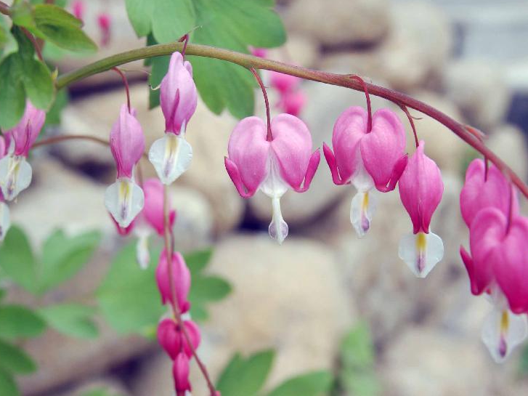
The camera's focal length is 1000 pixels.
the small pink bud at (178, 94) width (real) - 0.3 inches
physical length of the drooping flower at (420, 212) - 1.2 inches
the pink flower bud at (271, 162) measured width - 0.9 inches
